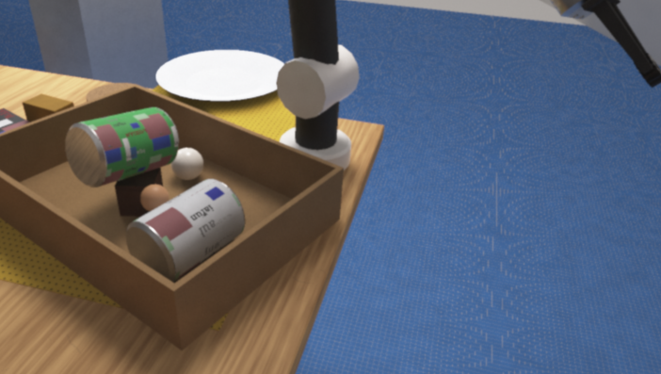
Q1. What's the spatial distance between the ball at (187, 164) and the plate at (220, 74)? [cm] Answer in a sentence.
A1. The plate at (220, 74) lies at a distance from the ball at (187, 164) of about 38.5 cm.

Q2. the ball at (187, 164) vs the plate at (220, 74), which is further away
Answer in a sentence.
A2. Ranking the ball at (187, 164) and the plate at (220, 74) by depth, the farther comes out as the plate.

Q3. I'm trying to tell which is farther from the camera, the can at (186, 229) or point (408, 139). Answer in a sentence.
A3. Between the can at (186, 229) and point (408, 139), the one lying at greater depth is point (408, 139).

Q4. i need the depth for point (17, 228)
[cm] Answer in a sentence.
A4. The z-distance from the camera to point (17, 228) is 62.8 cm.

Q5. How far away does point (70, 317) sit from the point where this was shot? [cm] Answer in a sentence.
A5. The picture puts point (70, 317) at a depth of 52.9 cm.

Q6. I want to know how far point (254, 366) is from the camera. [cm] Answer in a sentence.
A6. Judging by eye, point (254, 366) is 49.5 cm from the camera.

